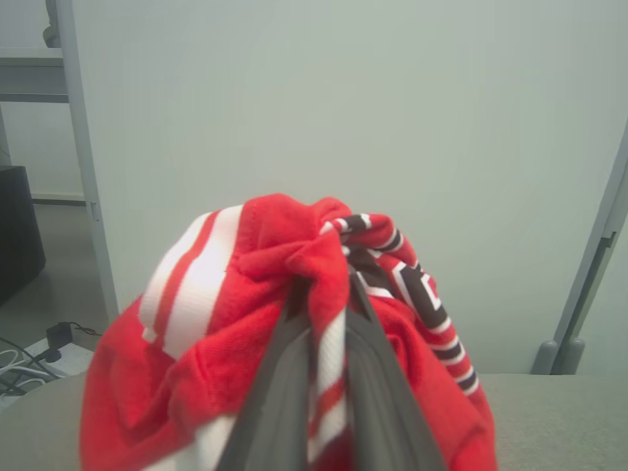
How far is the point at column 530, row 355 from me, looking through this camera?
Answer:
About 68.7cm
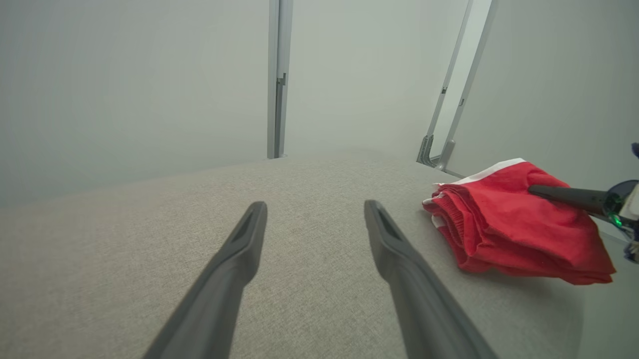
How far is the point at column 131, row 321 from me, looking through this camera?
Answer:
About 16.0cm
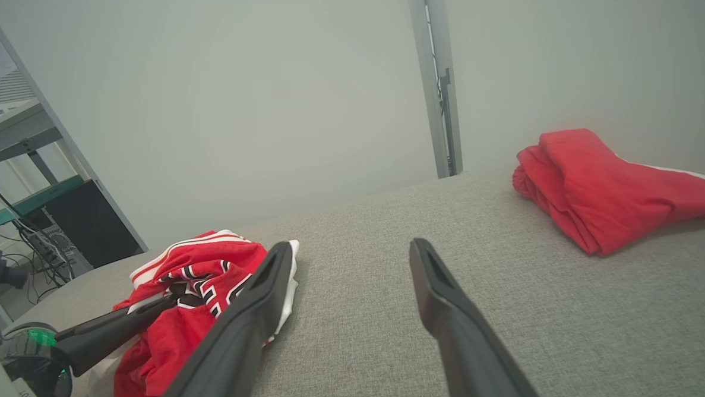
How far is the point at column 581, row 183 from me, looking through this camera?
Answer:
About 26.1cm
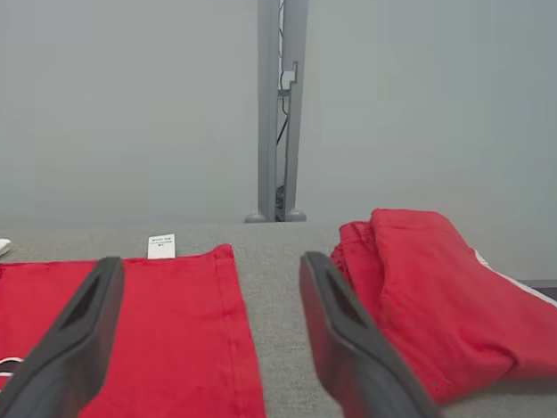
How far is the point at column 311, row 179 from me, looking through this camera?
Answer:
About 80.2cm
